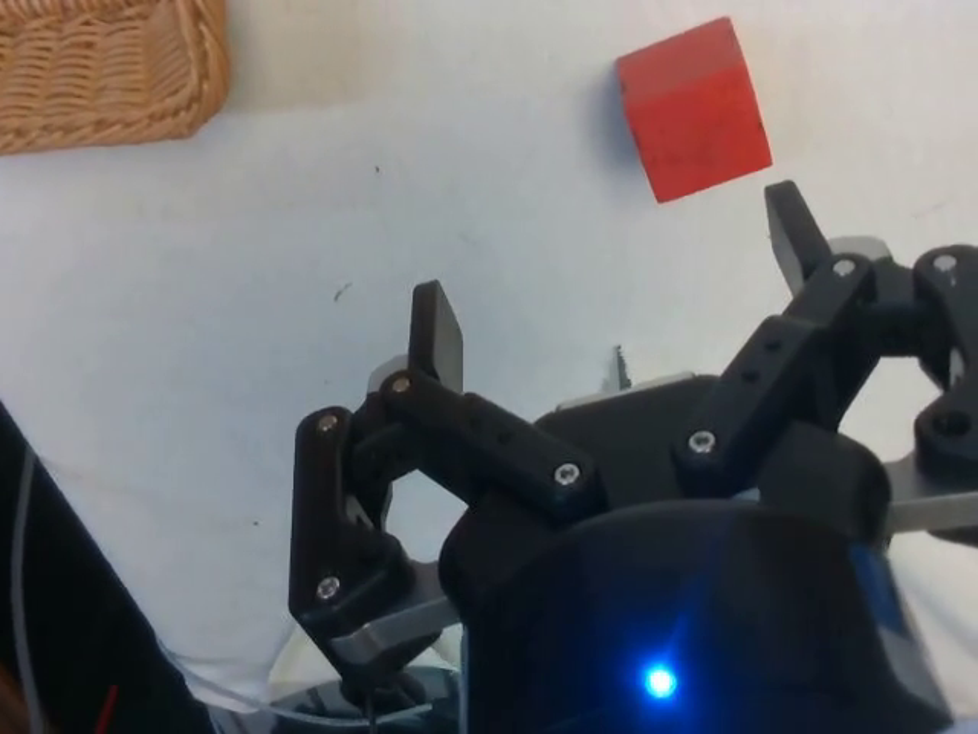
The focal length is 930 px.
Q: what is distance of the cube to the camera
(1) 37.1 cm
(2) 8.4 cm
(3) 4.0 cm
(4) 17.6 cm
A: 1
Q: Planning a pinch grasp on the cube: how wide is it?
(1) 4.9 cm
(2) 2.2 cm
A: 1
